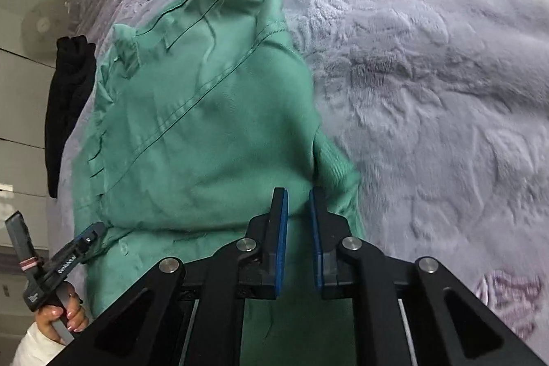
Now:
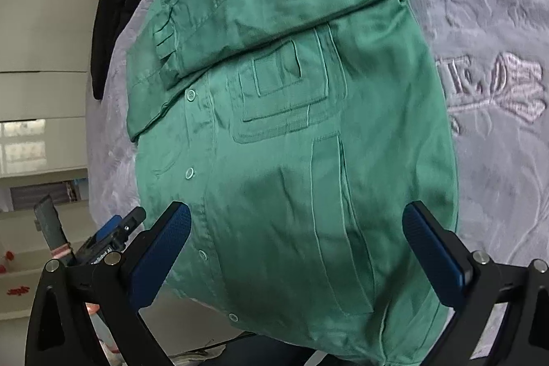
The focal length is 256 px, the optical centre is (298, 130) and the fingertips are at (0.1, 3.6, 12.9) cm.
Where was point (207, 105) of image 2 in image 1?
[138, 267]
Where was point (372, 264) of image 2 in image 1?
out of view
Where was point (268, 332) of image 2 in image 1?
out of view
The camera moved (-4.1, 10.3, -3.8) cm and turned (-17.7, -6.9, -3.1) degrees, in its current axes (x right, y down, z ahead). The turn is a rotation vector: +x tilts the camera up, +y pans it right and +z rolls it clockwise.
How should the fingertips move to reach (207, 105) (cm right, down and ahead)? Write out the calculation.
Same point in image 1: (138, 267)
Lens distortion: too large to triangulate
Estimated depth ≈ 30.4 cm
Right of the camera ≈ -11.3 cm
Down from the camera ≈ -3.2 cm
From the fingertips = (right, down, depth) − fingertips = (-11.3, -3.2, 30.4) − (0.1, 3.6, 12.9) = (-11.4, -6.8, 17.5) cm
Would closing now pinch that exact spot? no
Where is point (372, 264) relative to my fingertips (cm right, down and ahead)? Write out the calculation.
Same point in image 1: out of view, so can't triangulate
Estimated depth ≈ 14.8 cm
Right of the camera ≈ 4.9 cm
Down from the camera ≈ 8.9 cm
From the fingertips = (right, down, depth) − fingertips = (4.9, 8.9, 14.8) − (0.1, 3.6, 12.9) = (4.8, 5.3, 1.9) cm
Would closing now pinch that exact spot? no
